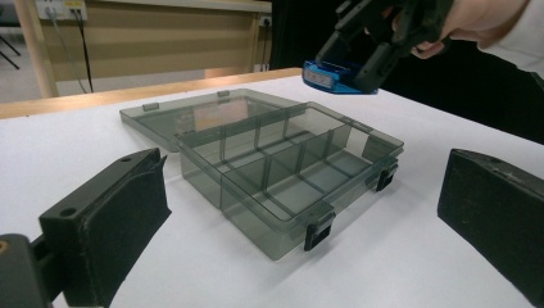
Q1. Depth reading at point (339,72)?
A1. 24.3 centimeters from the camera.

Q2. What's the camera's distance to point (294,81)?
A2. Point (294,81) sits about 57.3 centimeters away.

Q3. Point (76,86) and point (403,180): which is further from the camera?
A3. The more distant is point (76,86).

